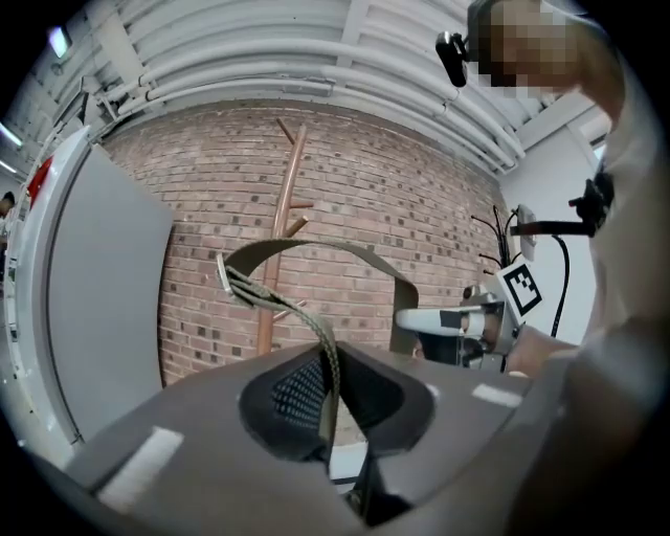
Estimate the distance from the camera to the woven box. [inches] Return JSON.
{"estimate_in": null}
Find the rack and give the pixel. Return JSON.
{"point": [284, 203]}
What is the depth value of the spot at pixel (398, 130) in inches? Return JSON.
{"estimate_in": 36.7}
